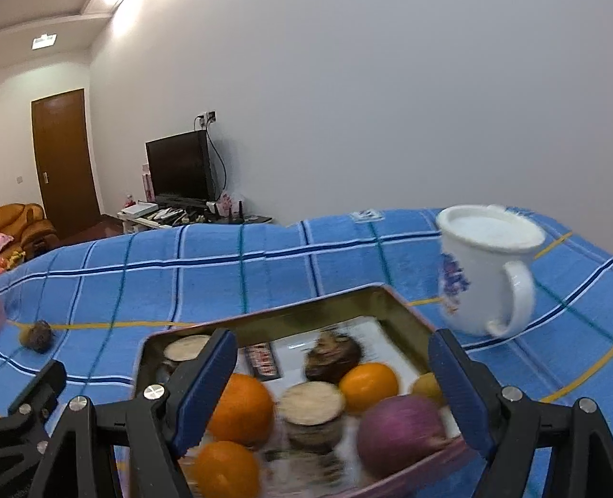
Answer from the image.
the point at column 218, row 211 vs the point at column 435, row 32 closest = The point at column 435, row 32
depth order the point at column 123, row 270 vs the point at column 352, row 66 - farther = The point at column 352, row 66
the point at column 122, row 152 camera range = 2616 millimetres
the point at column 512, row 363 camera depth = 184 millimetres
